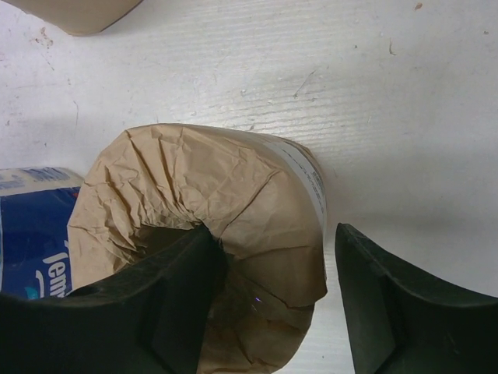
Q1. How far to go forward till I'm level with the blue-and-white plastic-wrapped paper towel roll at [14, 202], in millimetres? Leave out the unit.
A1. 37

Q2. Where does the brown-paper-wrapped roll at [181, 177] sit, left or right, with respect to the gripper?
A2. left

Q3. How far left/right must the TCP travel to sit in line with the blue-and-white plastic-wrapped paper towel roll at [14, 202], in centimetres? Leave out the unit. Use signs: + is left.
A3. +15.5

